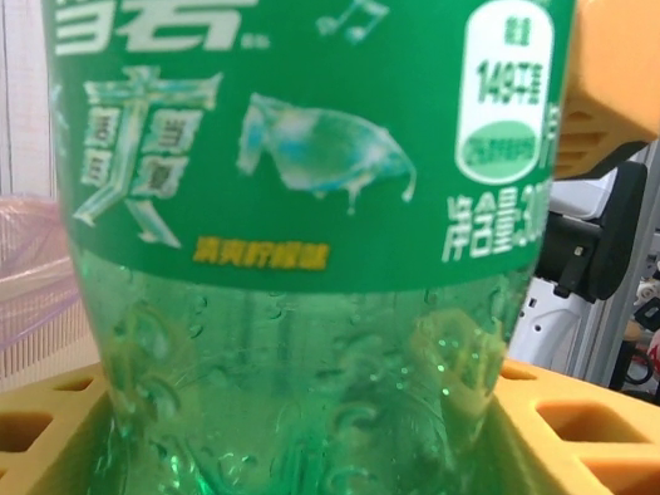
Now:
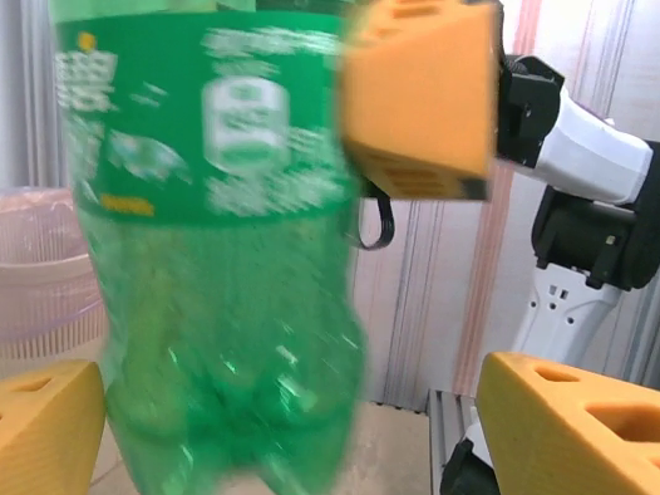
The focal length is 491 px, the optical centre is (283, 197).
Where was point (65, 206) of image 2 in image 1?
[1, 215]
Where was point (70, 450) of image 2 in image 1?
on the gripper
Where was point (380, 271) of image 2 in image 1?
hidden
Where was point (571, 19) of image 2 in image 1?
hidden
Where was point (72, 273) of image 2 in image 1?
[8, 293]
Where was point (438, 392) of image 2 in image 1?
hidden
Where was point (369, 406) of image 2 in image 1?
hidden
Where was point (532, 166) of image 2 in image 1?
hidden
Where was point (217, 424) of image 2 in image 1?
out of view
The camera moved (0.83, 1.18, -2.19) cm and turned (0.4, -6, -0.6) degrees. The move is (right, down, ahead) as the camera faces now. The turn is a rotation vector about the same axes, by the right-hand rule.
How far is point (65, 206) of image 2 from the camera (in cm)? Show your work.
Same point in image 1: (1, 215)
Lens distortion: small
Without the rotation = (1, 215) rotated by (-0.4, 6, 0.6) degrees = (65, 215)
Parallax in y = 215 - 206 = 9 px, too small to triangulate
Estimated depth: about 70.3 cm
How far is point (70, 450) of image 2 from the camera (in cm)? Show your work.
Same point in image 1: it moves with the camera, so can't triangulate
Estimated depth: about 8.1 cm
